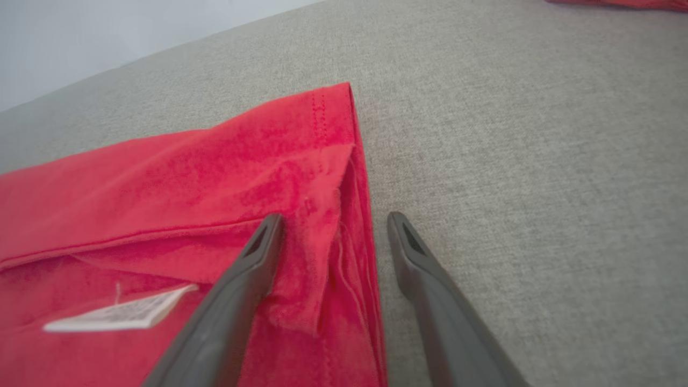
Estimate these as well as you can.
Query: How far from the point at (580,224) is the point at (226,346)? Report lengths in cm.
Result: 11.6
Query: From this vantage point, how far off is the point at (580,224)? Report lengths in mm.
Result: 89
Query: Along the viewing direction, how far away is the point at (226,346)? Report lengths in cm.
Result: 6.2
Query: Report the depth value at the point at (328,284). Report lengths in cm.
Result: 9.3
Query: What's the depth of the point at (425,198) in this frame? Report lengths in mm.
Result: 105
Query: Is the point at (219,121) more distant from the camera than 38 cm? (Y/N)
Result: N
